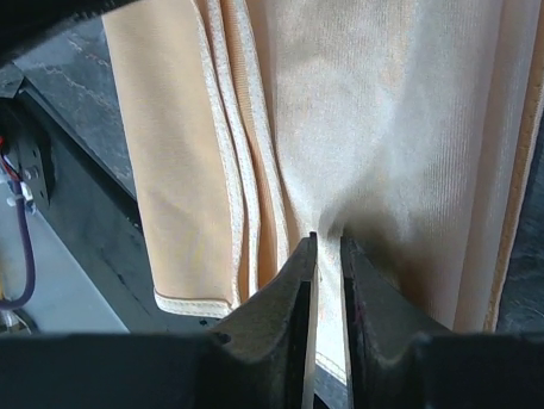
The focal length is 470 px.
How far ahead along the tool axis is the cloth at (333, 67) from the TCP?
~31 mm

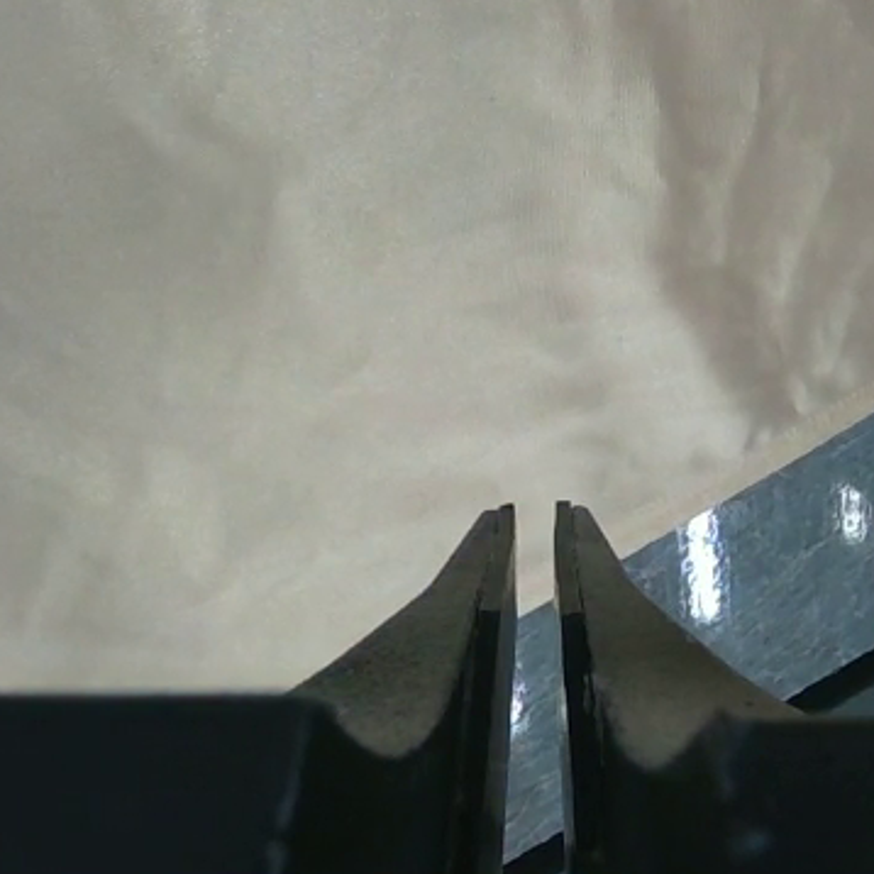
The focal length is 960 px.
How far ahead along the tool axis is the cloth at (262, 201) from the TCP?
~64 mm

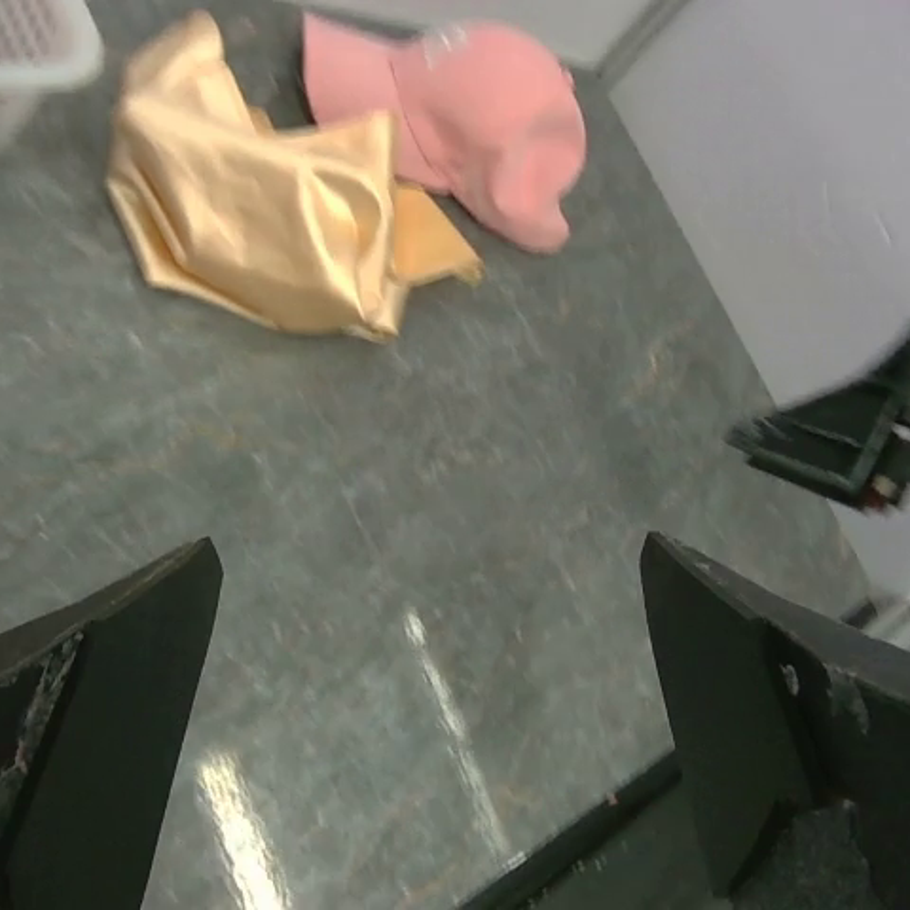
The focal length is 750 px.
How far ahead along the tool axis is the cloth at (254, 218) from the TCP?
~314 mm

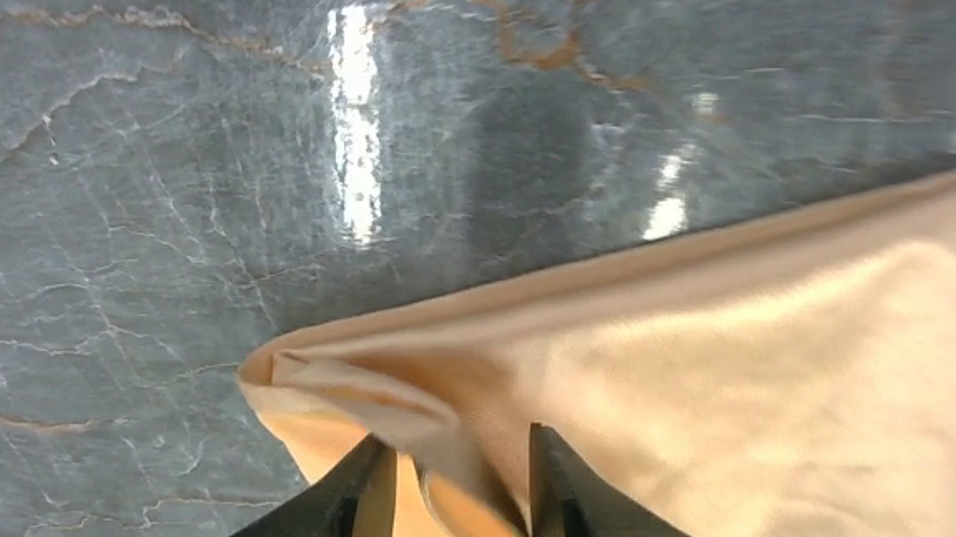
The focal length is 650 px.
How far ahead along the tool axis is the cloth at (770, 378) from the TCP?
~19 mm

